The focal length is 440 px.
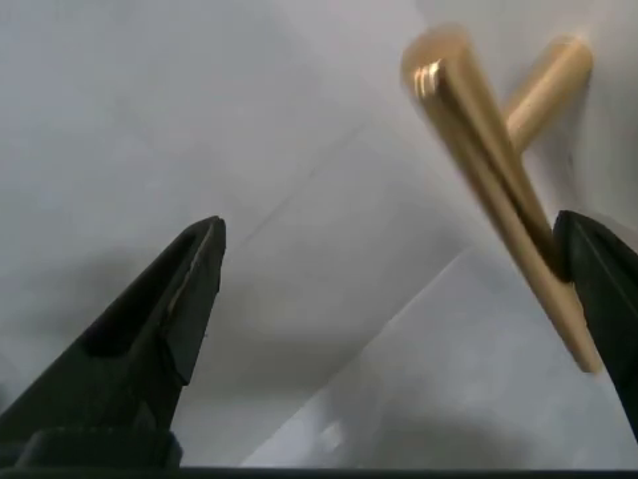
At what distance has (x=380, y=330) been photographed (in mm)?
904

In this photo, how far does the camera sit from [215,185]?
60.4cm

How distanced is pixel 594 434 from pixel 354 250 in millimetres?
453

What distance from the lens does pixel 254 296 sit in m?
0.74

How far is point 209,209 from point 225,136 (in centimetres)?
10.8

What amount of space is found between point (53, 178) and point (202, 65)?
216mm

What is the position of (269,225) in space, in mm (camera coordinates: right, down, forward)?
(-73, -21, 669)

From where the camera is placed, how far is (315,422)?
0.91 m

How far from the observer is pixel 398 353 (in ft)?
2.82

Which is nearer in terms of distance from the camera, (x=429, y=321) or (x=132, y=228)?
(x=132, y=228)

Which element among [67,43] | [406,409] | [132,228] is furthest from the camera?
[406,409]

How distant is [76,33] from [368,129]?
361 mm

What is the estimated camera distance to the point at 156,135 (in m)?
0.54

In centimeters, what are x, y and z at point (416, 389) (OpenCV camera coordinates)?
(18.2, 27.7, 79.6)

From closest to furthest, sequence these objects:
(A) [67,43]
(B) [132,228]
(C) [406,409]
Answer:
(A) [67,43]
(B) [132,228]
(C) [406,409]

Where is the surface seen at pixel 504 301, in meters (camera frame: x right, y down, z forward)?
(0.340, 0.114, 0.773)

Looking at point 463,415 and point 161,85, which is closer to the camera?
point 161,85

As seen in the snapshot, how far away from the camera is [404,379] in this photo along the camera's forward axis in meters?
0.82

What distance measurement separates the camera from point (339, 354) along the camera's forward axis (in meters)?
0.90

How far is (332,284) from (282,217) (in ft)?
0.59

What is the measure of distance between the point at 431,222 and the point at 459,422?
346mm

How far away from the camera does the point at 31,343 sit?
672mm

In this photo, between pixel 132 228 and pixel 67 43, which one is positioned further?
pixel 132 228
